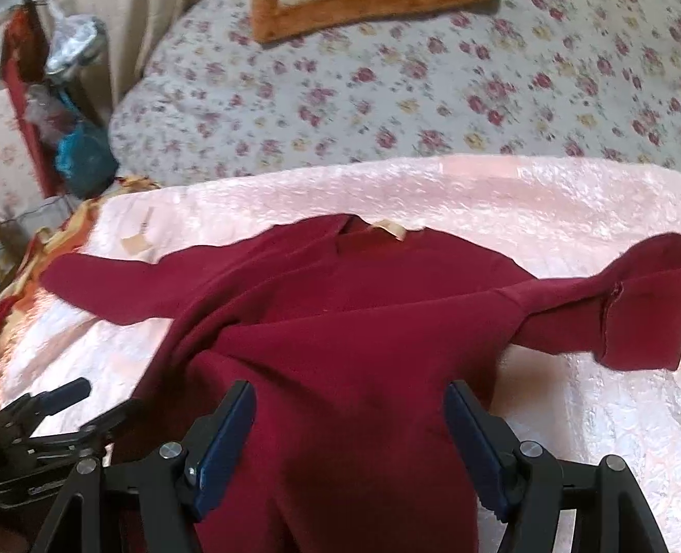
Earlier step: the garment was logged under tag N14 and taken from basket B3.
Prompt: I'm trying to figure out how much farther back the surface at (578, 219) is than the surface at (522, 400). Any idea, in inches? Roughly is fine. Use a full sentence.
Response: The depth gap between the surface at (522, 400) and the farther surface at (578, 219) is 5 inches.

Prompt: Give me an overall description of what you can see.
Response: A maroon long-sleeved garment is spread out on a shiny pale pink cover, with black gripper parts along the lower edge of the view. Behind it is a large bulging surface in pale fabric with a floral print. Orange patterned fabric and some hanging bags are at the left.

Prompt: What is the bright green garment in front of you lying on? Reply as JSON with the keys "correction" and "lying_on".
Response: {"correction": "The garment is maroon, not bright green.", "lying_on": "a shiny pale pink cover"}

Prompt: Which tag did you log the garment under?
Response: Tag N14

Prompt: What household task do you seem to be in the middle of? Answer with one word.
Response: Folding

